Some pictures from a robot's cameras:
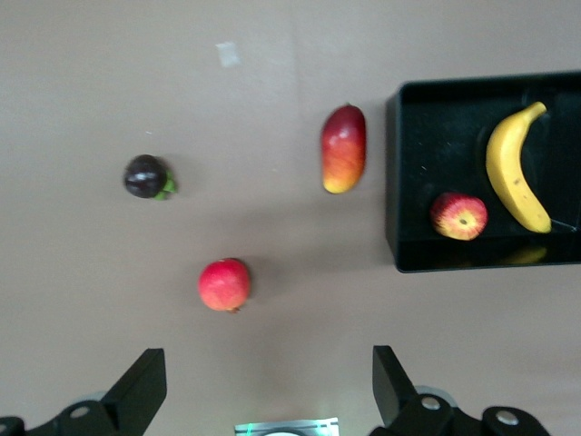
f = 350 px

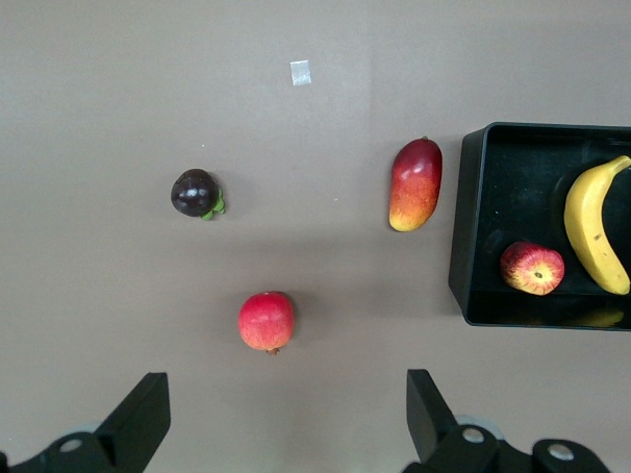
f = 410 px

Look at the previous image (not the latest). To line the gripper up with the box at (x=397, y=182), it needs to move 139 mm to the right.
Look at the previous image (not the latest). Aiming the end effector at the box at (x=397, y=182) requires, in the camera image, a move up.
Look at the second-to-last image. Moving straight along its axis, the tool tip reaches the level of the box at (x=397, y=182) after 283 mm.
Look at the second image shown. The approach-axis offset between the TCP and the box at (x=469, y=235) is 321 mm.
